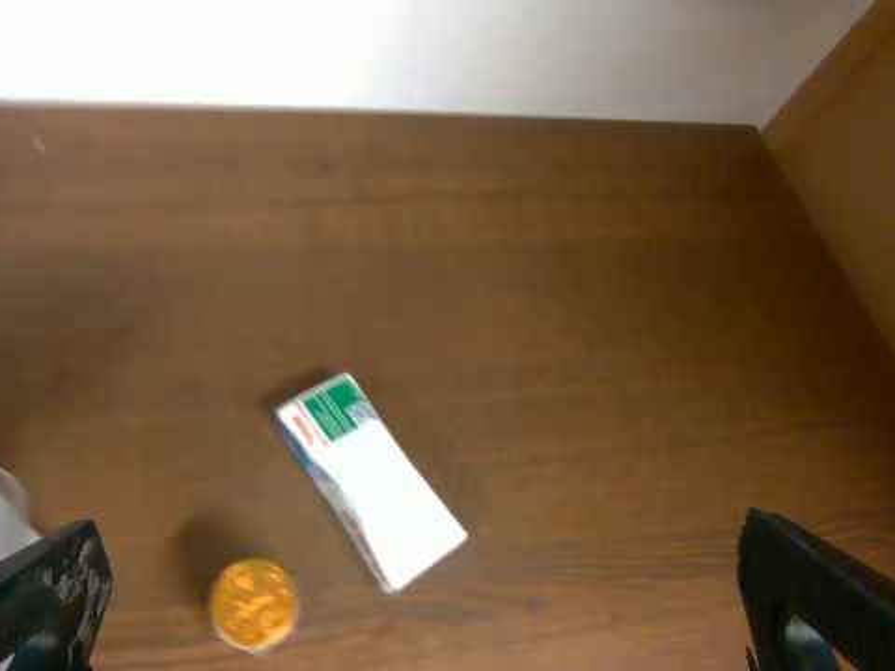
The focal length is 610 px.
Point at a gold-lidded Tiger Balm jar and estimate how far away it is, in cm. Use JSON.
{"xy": [256, 597], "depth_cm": 28.6}
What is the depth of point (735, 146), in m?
0.624
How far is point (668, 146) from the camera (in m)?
0.604
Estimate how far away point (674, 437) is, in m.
0.435
